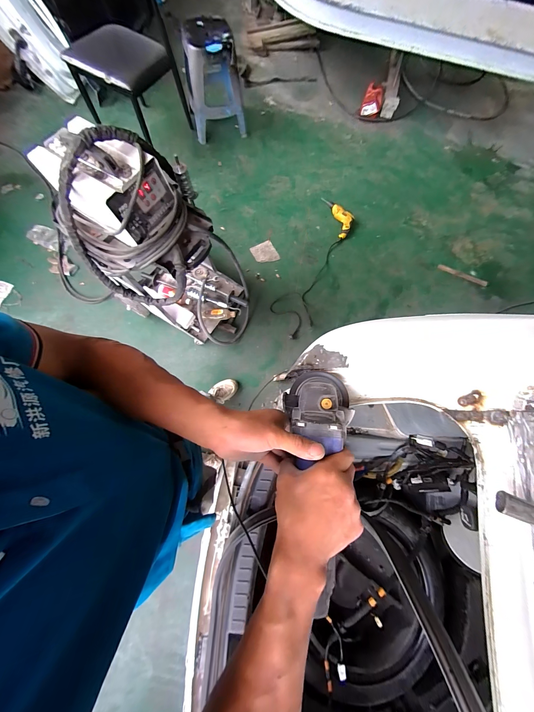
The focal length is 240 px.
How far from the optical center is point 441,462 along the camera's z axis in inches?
30.76

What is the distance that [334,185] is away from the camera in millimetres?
1832

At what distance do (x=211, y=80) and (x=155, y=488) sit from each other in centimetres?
278.7

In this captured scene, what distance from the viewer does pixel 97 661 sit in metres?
0.192

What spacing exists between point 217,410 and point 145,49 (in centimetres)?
264.6

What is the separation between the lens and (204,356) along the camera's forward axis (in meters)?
1.461

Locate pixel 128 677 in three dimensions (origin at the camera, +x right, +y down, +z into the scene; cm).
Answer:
(-59.9, 139.5, 106.2)

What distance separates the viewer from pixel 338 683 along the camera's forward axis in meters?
0.692

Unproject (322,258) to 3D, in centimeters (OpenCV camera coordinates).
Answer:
(37.9, -66.3, 166.7)

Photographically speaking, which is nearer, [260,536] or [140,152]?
[260,536]

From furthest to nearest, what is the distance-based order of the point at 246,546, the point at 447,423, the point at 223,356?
the point at 223,356 > the point at 447,423 > the point at 246,546

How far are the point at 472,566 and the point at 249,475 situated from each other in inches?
31.48

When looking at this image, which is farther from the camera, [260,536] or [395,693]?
[395,693]

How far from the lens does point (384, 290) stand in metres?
1.608

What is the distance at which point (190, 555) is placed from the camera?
109.6cm

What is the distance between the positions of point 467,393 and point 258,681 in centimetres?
43.2

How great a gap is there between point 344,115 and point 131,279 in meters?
2.279

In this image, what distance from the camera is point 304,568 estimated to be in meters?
0.239

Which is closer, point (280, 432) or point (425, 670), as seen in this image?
point (280, 432)

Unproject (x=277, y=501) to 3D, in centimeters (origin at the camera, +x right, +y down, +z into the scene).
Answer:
(1.3, 16.9, 28.5)

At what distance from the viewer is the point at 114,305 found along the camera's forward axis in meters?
1.535

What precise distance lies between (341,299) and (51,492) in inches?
66.08

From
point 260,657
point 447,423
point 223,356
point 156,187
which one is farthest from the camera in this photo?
point 223,356
